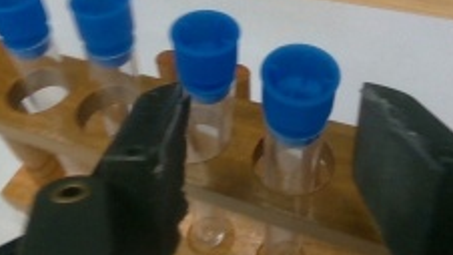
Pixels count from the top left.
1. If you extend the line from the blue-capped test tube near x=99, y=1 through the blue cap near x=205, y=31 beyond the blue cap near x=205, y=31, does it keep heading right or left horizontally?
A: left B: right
B
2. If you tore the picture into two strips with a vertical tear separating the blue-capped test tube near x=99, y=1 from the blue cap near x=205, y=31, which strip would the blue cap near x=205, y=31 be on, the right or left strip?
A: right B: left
A
